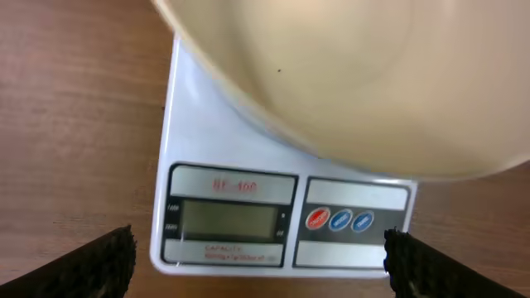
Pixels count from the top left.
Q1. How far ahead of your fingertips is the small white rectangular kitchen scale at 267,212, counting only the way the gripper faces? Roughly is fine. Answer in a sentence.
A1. Along where the gripper points, the separation between its tips and the small white rectangular kitchen scale at 267,212 is 2in.

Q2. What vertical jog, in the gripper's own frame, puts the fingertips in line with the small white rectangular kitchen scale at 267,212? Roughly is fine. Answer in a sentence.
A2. The TCP, moving up or down in the gripper frame to center on the small white rectangular kitchen scale at 267,212, needs to go 1in down.

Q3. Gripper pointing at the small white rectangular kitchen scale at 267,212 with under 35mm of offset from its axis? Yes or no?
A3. yes

